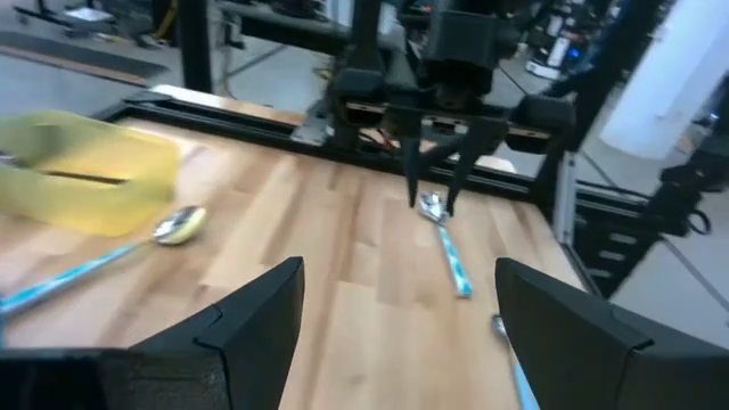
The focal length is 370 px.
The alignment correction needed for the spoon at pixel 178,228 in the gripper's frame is 21.6 centimetres left and 10.0 centimetres down.
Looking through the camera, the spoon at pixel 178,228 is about 39.7 centimetres away.
